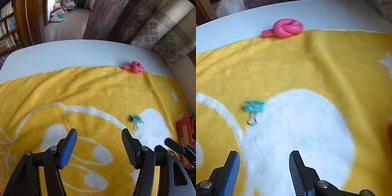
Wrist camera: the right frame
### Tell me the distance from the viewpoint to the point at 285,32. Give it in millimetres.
254 mm from the camera.

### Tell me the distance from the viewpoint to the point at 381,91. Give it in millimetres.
196 mm from the camera.

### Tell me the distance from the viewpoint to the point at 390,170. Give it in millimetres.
146 mm from the camera.

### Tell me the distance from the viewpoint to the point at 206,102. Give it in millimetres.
210 mm from the camera.

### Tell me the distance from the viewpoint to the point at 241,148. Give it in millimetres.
172 mm from the camera.

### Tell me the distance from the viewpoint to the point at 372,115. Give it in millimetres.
181 mm from the camera.

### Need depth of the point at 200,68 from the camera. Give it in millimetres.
Maybe 248 mm.

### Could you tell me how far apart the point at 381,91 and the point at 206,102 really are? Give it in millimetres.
That's roughly 262 mm.

